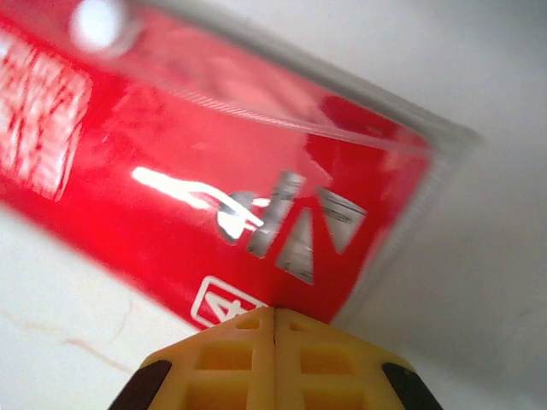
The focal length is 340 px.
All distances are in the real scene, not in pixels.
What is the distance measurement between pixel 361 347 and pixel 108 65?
88mm

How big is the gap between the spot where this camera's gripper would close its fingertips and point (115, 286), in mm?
57

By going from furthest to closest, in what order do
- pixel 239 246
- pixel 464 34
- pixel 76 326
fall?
pixel 76 326
pixel 239 246
pixel 464 34

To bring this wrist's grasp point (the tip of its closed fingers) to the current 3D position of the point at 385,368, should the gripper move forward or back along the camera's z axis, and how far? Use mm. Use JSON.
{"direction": "back", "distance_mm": 32}

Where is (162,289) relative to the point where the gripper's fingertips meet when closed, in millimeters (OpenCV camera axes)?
(-34, -9, 6)

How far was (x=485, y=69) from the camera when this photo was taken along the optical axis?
67 mm

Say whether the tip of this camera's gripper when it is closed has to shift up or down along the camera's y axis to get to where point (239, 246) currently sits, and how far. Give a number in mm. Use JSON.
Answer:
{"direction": "up", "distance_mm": 23}

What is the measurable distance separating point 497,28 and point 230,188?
65 millimetres

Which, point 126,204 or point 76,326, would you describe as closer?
point 126,204

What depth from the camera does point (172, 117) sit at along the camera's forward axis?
0.273 feet

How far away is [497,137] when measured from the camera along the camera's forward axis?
0.070 meters

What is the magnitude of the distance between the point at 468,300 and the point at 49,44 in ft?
0.401

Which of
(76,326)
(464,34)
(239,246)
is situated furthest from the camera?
(76,326)

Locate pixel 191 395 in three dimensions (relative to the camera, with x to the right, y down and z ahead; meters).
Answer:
(-0.014, 0.034, 0.060)

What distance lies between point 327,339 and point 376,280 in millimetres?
21

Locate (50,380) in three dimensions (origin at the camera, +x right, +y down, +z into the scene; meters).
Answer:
(-0.090, 0.072, 0.136)

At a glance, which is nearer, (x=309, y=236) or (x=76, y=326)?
(x=309, y=236)

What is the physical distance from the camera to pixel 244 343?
0.072 meters

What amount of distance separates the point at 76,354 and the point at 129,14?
0.395 feet

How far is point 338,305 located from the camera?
8.7cm

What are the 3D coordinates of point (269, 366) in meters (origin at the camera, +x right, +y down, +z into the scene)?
(0.000, 0.030, 0.063)

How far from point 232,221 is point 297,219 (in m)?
0.017

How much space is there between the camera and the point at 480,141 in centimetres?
7.1

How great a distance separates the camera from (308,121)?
0.253 ft

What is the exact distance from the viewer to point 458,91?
0.228 feet

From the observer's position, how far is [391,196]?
7.7 cm
